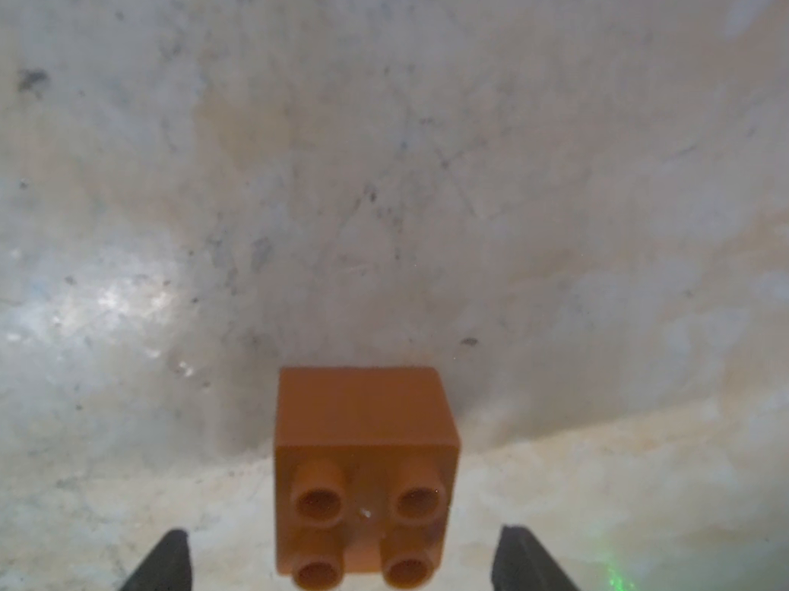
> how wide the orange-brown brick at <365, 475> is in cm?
about 3.1 cm
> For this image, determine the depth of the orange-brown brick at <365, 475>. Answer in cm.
about 8.7 cm
